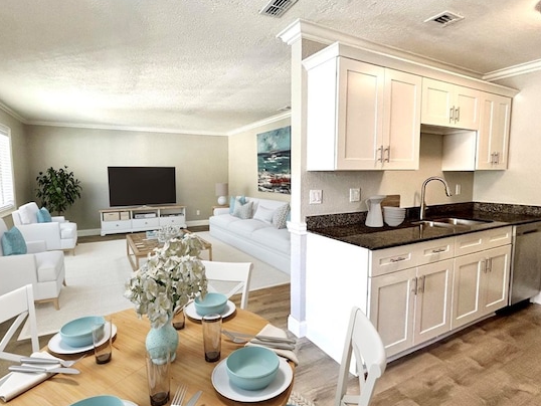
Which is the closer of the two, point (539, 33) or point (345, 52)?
point (345, 52)

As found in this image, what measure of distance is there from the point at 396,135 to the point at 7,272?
3791 mm

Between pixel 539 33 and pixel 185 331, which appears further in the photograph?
pixel 539 33

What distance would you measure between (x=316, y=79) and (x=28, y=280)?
3300 mm

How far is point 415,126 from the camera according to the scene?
2548 mm

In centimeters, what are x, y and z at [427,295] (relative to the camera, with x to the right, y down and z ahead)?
(118, 70, 230)

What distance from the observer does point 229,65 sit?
10.2ft

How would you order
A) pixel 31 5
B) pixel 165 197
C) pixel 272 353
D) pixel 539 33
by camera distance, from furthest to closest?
pixel 165 197
pixel 539 33
pixel 31 5
pixel 272 353

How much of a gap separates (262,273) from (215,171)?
4547 millimetres

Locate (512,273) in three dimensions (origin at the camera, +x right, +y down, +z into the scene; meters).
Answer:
(2.29, 0.67, 2.95)

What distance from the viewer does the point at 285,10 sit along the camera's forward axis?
2.06 m

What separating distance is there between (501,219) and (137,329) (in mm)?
3408

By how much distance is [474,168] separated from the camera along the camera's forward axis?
10.5ft

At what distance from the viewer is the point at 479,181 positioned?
12.3 feet

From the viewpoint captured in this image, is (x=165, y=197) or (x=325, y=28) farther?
(x=165, y=197)

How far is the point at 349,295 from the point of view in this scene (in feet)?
6.98

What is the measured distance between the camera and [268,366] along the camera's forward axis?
3.40 feet

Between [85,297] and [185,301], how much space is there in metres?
2.97

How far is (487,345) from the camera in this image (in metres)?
2.53

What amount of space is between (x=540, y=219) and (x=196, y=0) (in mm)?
3775

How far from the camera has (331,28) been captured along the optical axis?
2370 millimetres

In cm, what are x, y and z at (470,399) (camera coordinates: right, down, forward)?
(124, 123, 193)

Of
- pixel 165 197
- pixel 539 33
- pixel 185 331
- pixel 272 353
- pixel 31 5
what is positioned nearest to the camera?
pixel 272 353
